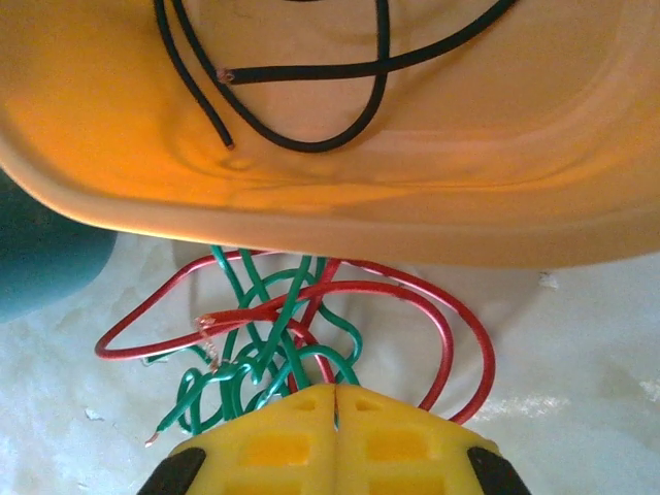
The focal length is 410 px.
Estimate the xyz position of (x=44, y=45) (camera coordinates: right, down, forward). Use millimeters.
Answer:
(-70, -51, 99)

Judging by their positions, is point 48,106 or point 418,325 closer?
point 48,106

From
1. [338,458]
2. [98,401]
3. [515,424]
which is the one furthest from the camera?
[98,401]

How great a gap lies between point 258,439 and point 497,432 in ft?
0.277

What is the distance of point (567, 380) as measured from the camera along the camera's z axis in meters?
0.112

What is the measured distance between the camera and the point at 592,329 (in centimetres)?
10.8

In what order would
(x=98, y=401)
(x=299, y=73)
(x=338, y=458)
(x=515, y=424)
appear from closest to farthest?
1. (x=338, y=458)
2. (x=299, y=73)
3. (x=515, y=424)
4. (x=98, y=401)

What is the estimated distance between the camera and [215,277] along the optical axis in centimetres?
15.1

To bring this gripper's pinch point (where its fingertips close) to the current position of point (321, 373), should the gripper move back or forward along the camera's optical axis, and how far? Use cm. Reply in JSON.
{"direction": "forward", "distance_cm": 4.1}

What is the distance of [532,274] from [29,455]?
261mm

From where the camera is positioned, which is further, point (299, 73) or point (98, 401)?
point (98, 401)

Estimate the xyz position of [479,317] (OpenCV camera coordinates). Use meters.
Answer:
(0.043, 0.019, 0.118)

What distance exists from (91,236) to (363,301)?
99mm

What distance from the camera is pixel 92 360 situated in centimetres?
18.4

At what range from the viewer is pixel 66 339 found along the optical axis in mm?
189

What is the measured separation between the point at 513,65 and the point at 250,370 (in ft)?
0.374

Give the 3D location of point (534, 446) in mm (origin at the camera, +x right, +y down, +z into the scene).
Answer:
(60, 57, 118)

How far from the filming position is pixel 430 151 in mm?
112

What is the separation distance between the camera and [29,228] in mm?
118

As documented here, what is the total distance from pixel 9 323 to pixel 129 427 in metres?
0.086

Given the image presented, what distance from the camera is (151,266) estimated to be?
162 millimetres

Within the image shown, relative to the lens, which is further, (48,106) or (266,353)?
(266,353)

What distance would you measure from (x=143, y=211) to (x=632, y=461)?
0.449ft

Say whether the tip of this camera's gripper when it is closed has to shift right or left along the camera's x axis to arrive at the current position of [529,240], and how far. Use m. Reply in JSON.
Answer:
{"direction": "right", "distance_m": 0.024}

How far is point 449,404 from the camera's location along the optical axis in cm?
12.6

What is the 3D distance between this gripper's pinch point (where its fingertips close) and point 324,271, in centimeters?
4.4

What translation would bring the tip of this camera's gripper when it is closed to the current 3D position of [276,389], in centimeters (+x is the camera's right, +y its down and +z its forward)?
(-1.7, 0.8, 3.4)
